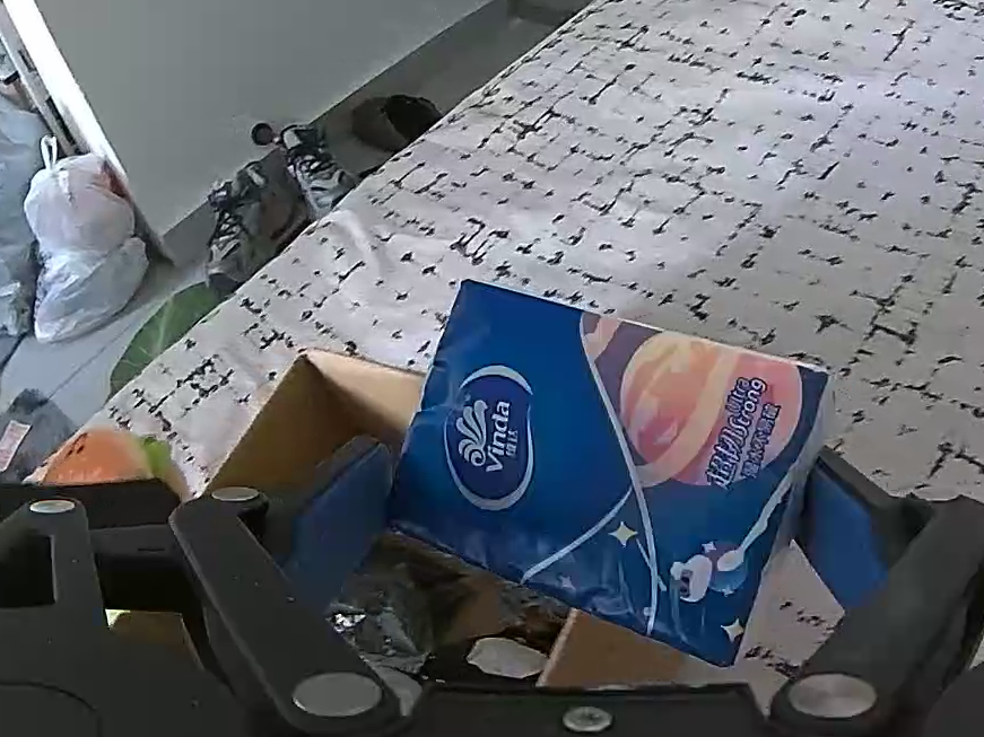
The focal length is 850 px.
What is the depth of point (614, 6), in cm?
66.4
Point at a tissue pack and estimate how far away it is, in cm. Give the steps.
Location: (614, 459)
Opposite edges: (559, 601), (652, 328)
Size in pixels = √((652 - 559)² + (601 - 328)²) = 288 px
Actual size ≈ 4.4 cm
Depth = focal length · actual size / size in pixels = 850 · 4.4 / 288 = 13.0 cm
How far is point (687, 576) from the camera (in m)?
0.113
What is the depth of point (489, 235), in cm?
48.6
